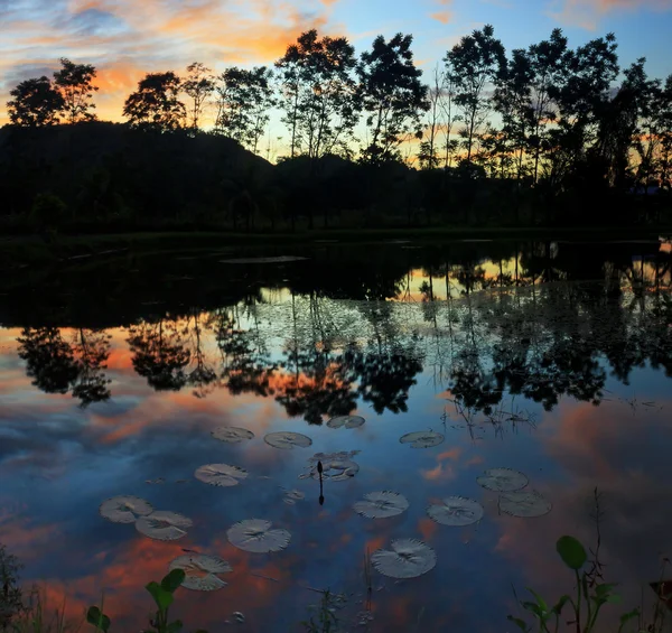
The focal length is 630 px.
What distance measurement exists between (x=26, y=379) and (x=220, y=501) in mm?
6321

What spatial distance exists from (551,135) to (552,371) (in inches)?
2204

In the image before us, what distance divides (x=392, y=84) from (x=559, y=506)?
60.3m

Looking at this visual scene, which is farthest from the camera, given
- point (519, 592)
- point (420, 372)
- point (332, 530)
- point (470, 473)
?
point (420, 372)

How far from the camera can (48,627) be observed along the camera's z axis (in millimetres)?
3801

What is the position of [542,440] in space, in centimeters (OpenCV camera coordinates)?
(237, 143, 728)

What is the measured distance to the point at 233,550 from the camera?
16.5 ft

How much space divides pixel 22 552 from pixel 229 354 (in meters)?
7.14

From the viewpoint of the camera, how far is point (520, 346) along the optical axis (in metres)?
11.9

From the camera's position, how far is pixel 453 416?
819 centimetres

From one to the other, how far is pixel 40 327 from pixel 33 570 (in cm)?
1192

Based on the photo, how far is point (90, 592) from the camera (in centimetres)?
456

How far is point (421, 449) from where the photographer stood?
7043 mm

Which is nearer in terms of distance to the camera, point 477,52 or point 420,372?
point 420,372

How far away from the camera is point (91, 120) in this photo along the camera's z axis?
233 feet

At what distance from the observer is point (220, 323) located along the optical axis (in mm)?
15492

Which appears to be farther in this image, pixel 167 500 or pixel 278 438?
pixel 278 438

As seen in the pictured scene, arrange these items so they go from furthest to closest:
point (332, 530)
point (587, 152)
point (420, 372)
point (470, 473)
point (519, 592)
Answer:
point (587, 152) → point (420, 372) → point (470, 473) → point (332, 530) → point (519, 592)

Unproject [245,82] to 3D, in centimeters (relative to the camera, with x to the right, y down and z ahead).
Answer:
(-909, -2360, 6400)

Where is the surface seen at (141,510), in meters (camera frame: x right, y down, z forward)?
(-1.74, 1.73, 5.67)

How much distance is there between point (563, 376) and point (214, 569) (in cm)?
690

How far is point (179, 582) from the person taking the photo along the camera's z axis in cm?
268

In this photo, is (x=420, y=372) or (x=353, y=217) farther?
(x=353, y=217)
